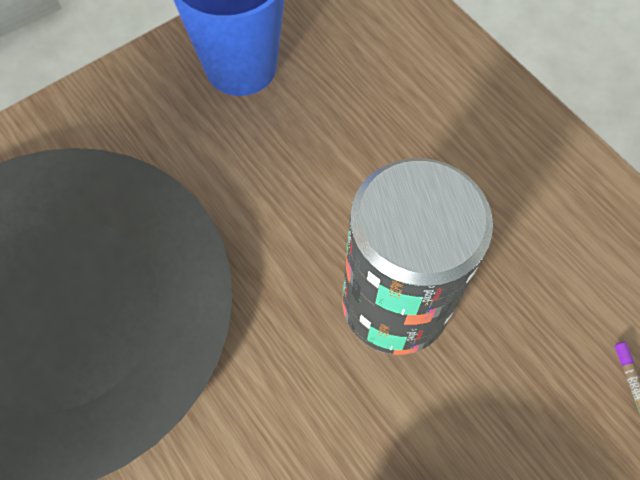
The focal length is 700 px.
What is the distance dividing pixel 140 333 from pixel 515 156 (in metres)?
0.273

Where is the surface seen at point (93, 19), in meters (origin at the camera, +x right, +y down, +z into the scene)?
(-0.475, -0.462, 1.463)

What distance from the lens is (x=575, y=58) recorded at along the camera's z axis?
4.674 ft

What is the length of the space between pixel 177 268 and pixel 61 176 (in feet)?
0.334

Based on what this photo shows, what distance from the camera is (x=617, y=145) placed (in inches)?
52.64

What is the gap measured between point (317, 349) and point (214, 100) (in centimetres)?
19.6

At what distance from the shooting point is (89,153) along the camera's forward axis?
456 mm

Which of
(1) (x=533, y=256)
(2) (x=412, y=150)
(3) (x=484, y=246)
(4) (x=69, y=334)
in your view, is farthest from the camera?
(2) (x=412, y=150)

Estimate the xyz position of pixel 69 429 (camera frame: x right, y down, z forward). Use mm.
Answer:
(-140, 106, 390)

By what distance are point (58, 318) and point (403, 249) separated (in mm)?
228

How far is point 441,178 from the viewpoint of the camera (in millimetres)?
329

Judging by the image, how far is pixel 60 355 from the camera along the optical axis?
16.26 inches

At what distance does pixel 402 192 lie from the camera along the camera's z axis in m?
0.326

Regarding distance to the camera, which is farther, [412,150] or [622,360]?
[412,150]

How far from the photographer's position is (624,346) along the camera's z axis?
0.413 m

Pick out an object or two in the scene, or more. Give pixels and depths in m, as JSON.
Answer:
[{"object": "can", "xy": [412, 252], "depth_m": 0.313}]

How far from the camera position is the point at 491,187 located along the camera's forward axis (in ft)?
1.530
